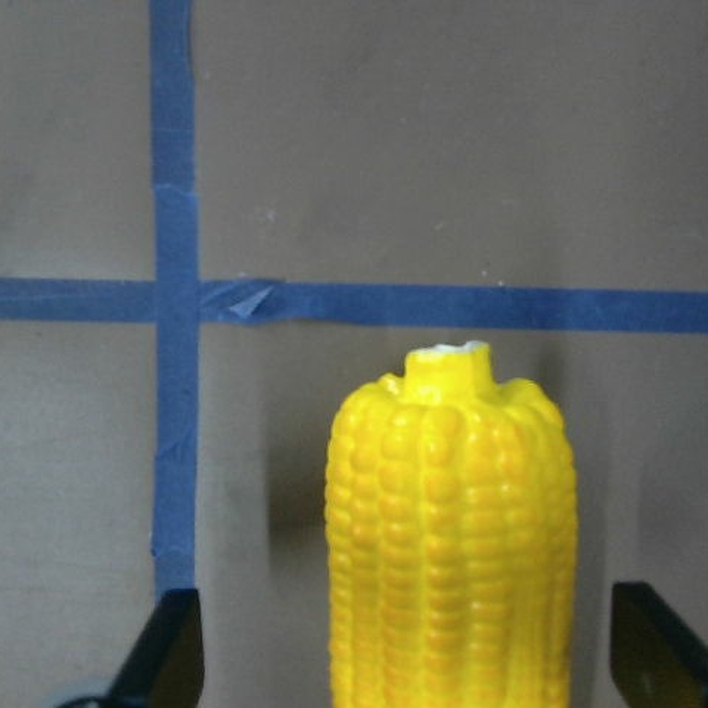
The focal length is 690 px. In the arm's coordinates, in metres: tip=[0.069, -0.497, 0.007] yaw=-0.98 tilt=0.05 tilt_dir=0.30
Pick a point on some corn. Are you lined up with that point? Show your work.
Corn: at (452, 515)
Where the gripper would land: (402, 602)
Offset right in the image: about 0.006 m
Offset up in the image: about 0.031 m
Image right, in the arm's axes = (cos(yaw), sin(yaw)) = (cos(-0.98), sin(-0.98)) = (0.557, -0.830)
Image up, in the arm's axes = (-sin(yaw), cos(yaw)) = (0.830, 0.557)
Move = offset right * image right + offset up * image up = 0.006 * (0.557, -0.830) + 0.031 * (0.830, 0.557) = (0.029, 0.012) m
Target = tip + move = (0.069, -0.497) + (0.029, 0.012) = (0.098, -0.485) m
Distance to move = sqrt(0.029^2 + 0.012^2) = 0.031 m
Lined up (within 0.02 m)? 0.031 >= 0.02, so no
